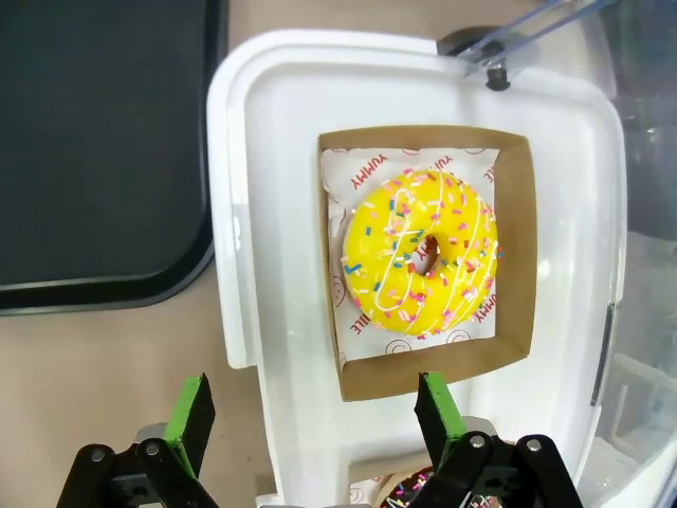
(1) how far behind pixel column 520, row 450, depth-wise, is pixel column 281, row 270 in inches? Return JSON.
Solution: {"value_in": 5.0}
(2) Which is the far one, pixel column 275, row 195 or pixel column 641, row 321? Return JSON.
Solution: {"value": "pixel column 641, row 321"}
(3) does pixel column 198, row 275 sit further than 5.6 inches away from the lens
Return JSON.
Solution: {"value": true}
(4) Can you measure pixel column 641, row 321 to pixel column 520, row 450 in inches? Return JSON.
Solution: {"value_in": 13.1}
(5) Length of the straight line joining pixel column 198, row 275 and pixel column 275, row 195 in inches? Return JSON.
Solution: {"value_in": 2.4}
(6) Please tell me the depth of pixel column 150, row 91 as seen from the camera. Report lengths in inches. Return JSON.
Solution: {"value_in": 7.4}
(7) What distance is pixel column 428, row 167 from the camera at in inches? Return JSON.
Solution: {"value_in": 8.8}
